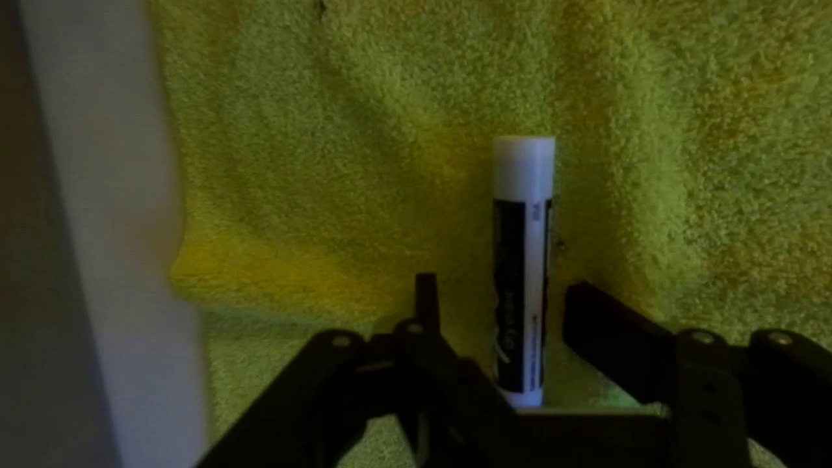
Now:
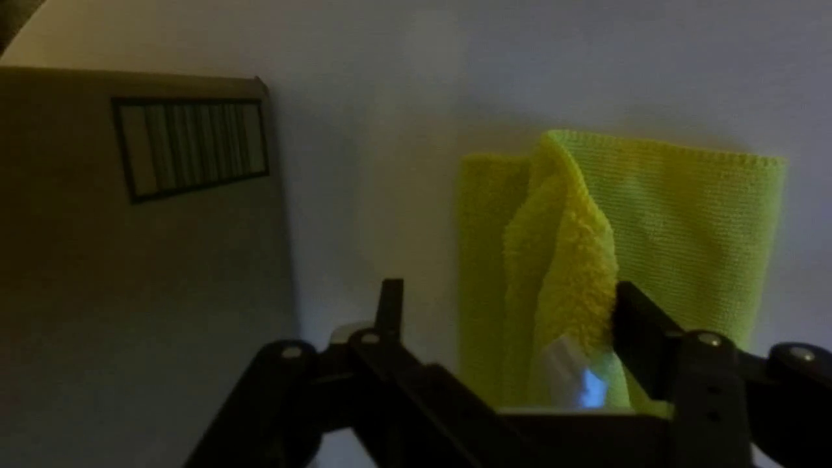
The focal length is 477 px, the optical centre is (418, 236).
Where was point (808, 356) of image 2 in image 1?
on the gripper
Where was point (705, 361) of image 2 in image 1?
on the gripper
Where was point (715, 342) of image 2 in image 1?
on the gripper
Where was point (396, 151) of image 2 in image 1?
out of view
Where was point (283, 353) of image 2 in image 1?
on the gripper
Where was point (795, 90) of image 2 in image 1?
out of view
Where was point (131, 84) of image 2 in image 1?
out of view
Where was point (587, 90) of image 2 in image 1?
out of view
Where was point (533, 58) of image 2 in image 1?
out of view
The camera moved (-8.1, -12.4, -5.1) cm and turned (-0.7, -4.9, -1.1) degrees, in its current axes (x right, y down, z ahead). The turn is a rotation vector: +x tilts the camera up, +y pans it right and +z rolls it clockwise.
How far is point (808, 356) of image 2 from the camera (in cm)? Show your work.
Same point in image 1: it moves with the camera, so can't triangulate
Estimated depth ≈ 11.1 cm
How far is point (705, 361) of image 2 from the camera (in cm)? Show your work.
Same point in image 1: it moves with the camera, so can't triangulate
Estimated depth ≈ 11.0 cm
